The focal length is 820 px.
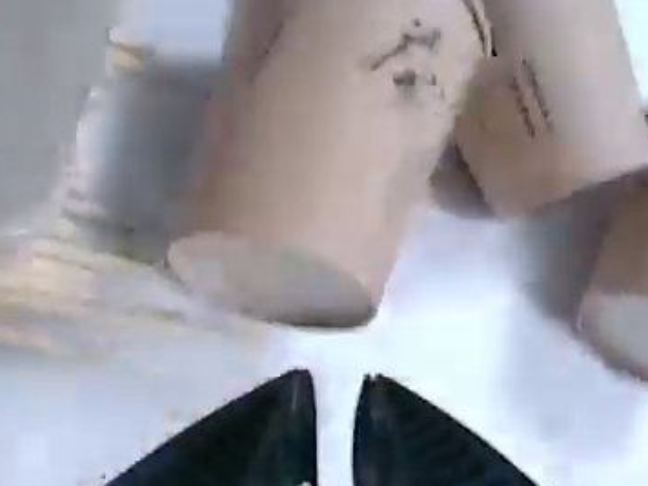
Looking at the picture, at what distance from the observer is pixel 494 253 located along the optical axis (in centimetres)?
27.3

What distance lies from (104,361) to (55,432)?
0.068 feet

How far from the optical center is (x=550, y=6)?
0.237 metres

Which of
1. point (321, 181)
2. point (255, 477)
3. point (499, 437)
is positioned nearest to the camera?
point (255, 477)

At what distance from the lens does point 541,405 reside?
0.843 ft

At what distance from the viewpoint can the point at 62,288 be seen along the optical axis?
0.209 meters

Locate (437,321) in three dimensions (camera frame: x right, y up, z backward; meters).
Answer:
(0.036, -0.024, -0.254)

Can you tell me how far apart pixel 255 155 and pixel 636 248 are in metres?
0.129

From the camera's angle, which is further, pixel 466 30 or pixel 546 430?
pixel 546 430

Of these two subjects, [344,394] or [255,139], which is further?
[344,394]

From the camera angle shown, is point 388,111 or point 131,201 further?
point 131,201

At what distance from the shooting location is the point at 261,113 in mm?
190

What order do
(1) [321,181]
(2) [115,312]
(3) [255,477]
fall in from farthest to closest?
(2) [115,312] → (1) [321,181] → (3) [255,477]

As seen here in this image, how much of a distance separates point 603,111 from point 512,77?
1.11 inches

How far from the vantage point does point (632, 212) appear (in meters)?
0.261

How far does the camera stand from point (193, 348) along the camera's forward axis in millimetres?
221

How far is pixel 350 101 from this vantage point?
19.0 cm

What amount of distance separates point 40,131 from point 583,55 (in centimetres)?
15.3

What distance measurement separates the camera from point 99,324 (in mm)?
212

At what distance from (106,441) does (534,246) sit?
6.11 inches

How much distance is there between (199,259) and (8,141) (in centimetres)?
5.3

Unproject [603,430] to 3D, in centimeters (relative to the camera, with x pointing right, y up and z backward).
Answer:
(9.1, -6.1, -26.3)

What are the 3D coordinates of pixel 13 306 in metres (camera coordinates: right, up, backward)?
(-0.075, -0.016, -0.203)
